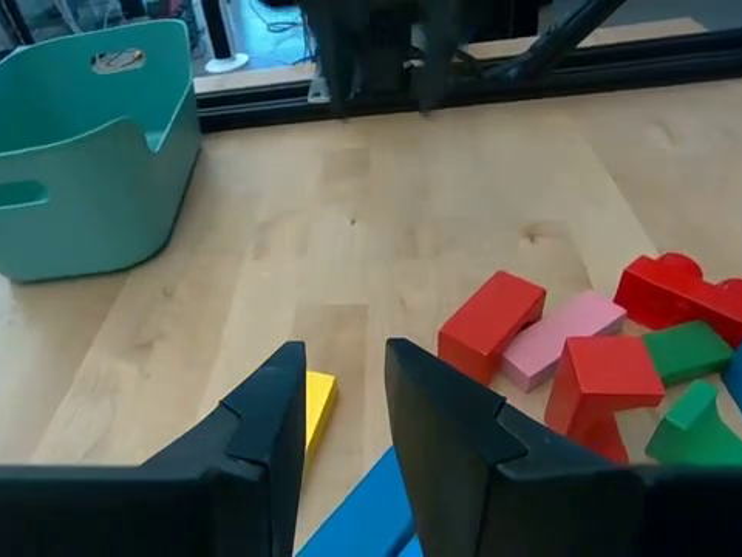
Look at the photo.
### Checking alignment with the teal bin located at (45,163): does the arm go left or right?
left

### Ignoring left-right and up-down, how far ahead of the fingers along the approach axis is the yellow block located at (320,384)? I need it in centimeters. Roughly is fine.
14

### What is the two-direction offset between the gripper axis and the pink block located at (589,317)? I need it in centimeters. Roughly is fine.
15 to the right, 6 down

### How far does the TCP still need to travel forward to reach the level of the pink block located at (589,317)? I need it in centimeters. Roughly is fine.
16

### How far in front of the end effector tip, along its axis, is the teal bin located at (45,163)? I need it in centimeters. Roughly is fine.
23

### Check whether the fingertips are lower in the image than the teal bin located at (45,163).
yes

